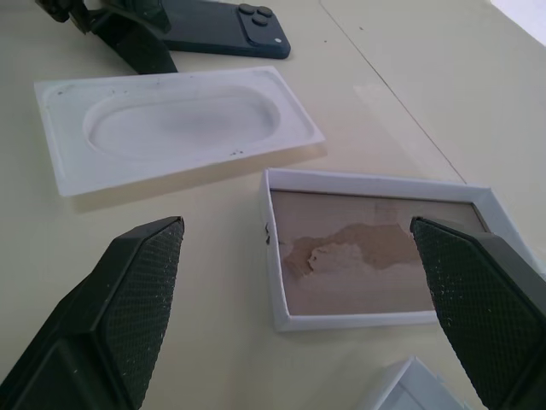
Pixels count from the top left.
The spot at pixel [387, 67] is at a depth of 371 mm.
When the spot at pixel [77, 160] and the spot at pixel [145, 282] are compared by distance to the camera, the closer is the spot at pixel [145, 282].
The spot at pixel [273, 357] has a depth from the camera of 165 mm.
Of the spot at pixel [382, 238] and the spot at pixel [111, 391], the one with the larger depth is the spot at pixel [382, 238].
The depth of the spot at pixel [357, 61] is 362 mm.
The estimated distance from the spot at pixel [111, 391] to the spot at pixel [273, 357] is 117 mm.
